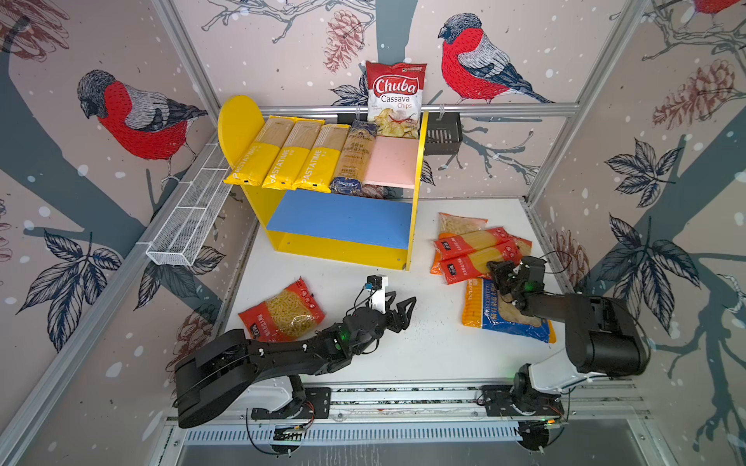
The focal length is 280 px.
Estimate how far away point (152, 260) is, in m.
0.643
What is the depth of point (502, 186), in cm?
122.8
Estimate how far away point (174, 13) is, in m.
0.734
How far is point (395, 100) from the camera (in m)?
0.861
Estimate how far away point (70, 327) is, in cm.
51.6
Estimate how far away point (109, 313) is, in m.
0.546
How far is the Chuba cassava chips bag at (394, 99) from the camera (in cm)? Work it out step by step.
Real size ≈ 16.8 cm
Edges: (367, 97), (421, 101)
Apparent size = √((421 - 367)² + (101 - 97)²) = 54 px
Depth = focal length × real size / apparent size = 280 × 16.8 / 54 = 87.1 cm
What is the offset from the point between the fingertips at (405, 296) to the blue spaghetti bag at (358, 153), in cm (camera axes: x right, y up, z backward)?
-12.8, 38.8, 3.2
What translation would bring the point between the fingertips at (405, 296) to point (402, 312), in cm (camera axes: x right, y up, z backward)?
-1.5, -1.5, 9.2
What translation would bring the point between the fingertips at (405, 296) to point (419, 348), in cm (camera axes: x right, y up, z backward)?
4.7, -17.1, -6.4
